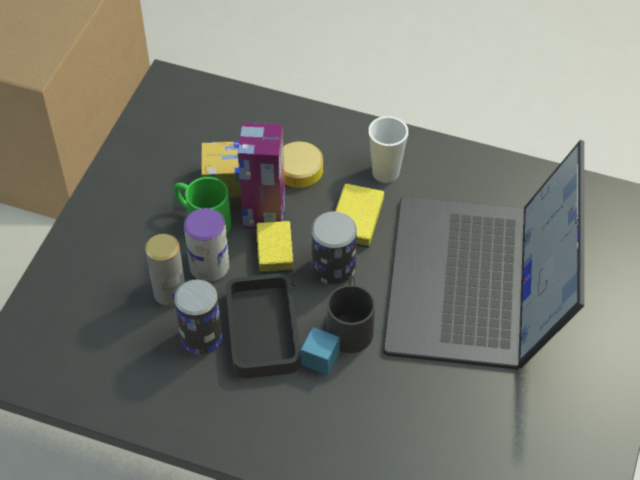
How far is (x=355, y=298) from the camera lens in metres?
2.01

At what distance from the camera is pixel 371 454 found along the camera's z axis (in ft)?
6.23

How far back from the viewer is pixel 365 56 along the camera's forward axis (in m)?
3.71

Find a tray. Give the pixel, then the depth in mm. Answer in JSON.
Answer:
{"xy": [263, 326], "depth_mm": 2036}

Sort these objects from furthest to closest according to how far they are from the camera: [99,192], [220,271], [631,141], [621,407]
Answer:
[631,141] > [99,192] > [220,271] > [621,407]

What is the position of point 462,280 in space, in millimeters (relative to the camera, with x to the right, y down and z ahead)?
(236, 67, 2078)

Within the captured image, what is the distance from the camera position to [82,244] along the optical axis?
84.29 inches

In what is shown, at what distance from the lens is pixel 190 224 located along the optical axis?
2012 mm

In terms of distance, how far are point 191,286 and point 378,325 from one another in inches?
12.52

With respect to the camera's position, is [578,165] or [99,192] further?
[99,192]

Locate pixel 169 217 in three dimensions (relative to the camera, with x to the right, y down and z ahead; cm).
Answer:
(-26.1, -3.9, 217.6)

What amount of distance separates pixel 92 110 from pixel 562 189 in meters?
1.56

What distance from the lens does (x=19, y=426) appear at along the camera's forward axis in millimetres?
2961

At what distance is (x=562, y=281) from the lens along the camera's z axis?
6.271 ft

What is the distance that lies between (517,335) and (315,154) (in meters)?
0.49

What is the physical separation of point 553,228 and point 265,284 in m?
0.48

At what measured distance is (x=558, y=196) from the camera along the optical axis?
203.3 cm

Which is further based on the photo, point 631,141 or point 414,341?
point 631,141
